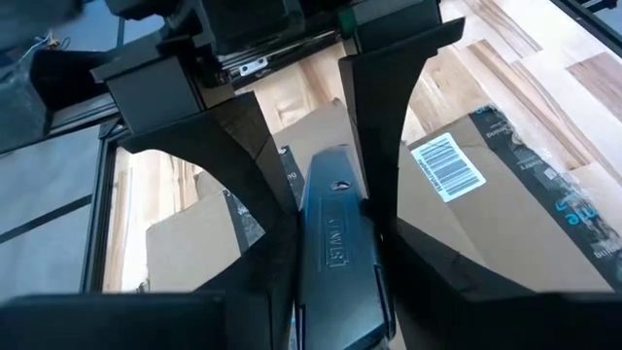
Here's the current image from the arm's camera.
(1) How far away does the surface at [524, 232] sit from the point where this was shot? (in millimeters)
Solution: 309 mm
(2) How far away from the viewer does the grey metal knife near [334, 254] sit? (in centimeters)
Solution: 9.6 cm
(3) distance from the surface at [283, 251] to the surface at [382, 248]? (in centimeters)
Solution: 3.7 cm
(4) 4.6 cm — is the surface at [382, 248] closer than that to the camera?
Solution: Nope
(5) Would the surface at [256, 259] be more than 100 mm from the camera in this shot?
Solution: Nope
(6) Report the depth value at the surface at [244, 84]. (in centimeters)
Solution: 54.6 cm
